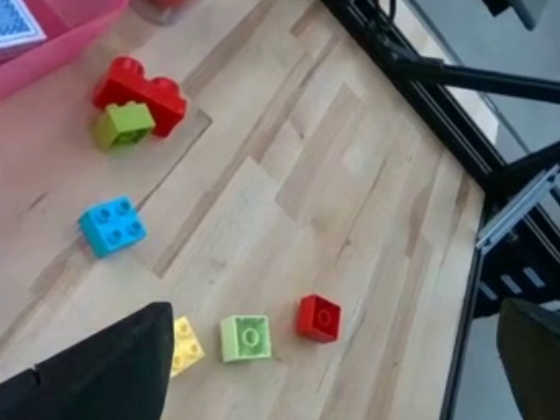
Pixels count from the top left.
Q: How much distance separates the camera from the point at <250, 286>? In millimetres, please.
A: 439
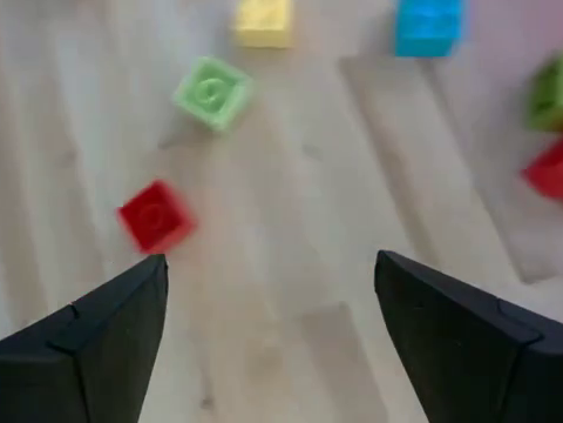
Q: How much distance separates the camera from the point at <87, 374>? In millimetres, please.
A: 59
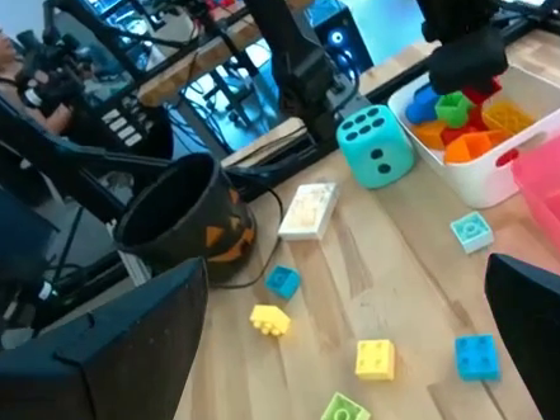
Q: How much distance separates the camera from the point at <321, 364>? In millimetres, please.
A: 430
